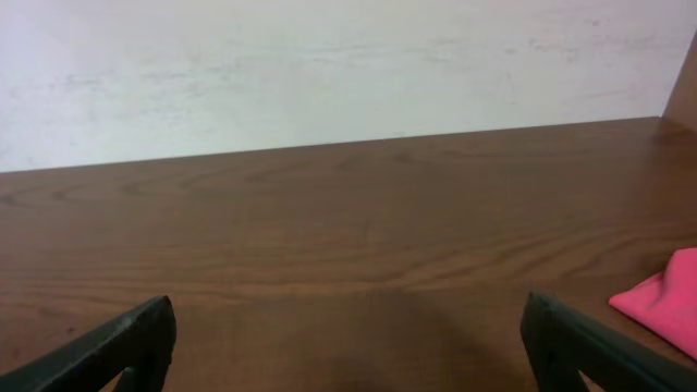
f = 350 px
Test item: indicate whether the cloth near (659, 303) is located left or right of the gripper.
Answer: Right.
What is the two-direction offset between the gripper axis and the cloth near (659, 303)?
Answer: Right by 23 cm, down by 11 cm.
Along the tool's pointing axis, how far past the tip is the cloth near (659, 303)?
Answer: Approximately 13 cm.
